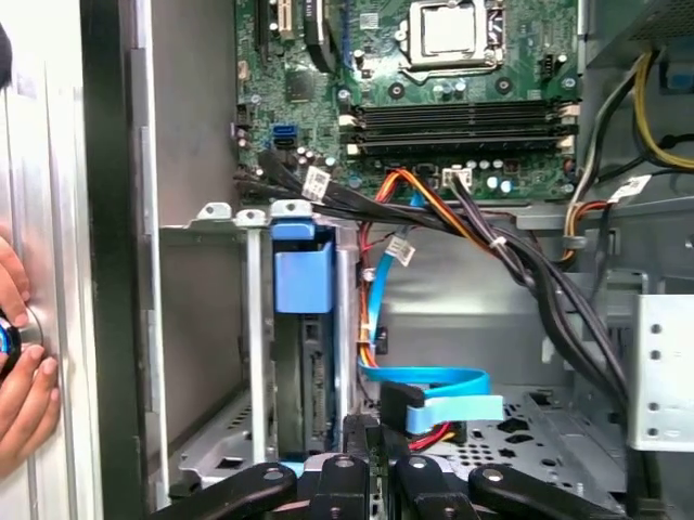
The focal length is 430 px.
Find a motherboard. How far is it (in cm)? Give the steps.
Location: (439, 89)
Edges: (238, 100), (577, 100)
Size in the image = 577 - 238 = 339 px
Actual size ≈ 24.0 cm
Distance from the camera = focal length * actual size / size in the image = 430 * 24.0 / 339 = 30.4 cm
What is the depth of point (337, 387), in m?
0.195
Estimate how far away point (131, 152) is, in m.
0.172
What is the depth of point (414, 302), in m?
0.333
